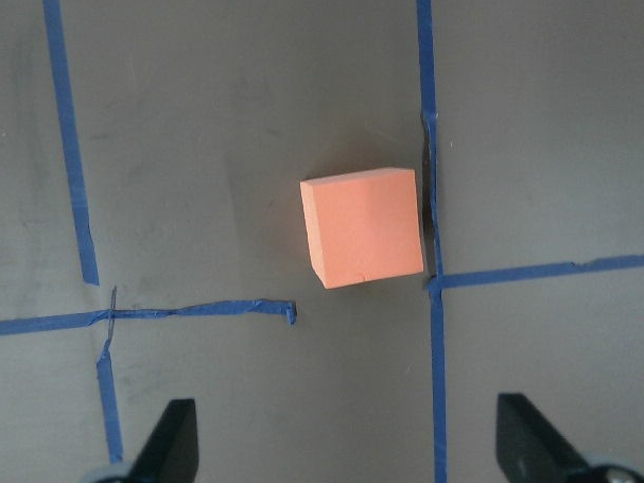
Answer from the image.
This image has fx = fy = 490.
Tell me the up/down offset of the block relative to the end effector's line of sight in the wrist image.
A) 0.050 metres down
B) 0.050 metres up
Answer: B
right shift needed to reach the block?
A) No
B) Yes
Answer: B
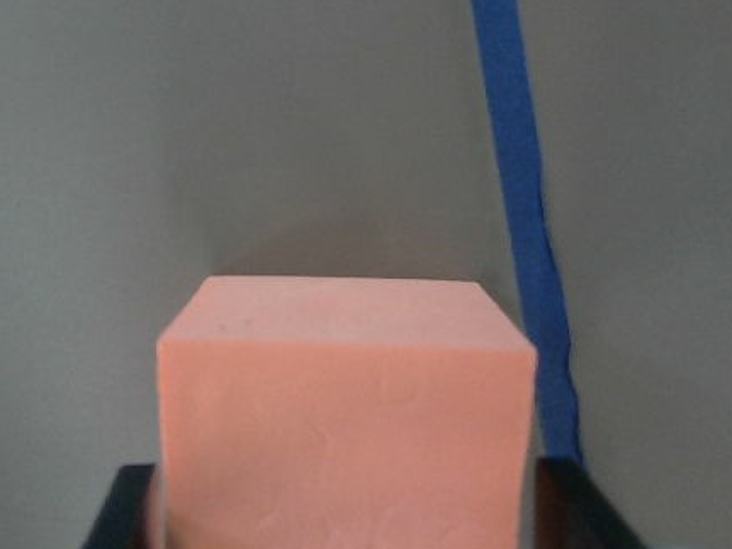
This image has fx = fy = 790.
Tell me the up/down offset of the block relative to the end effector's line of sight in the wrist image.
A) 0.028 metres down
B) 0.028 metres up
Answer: B
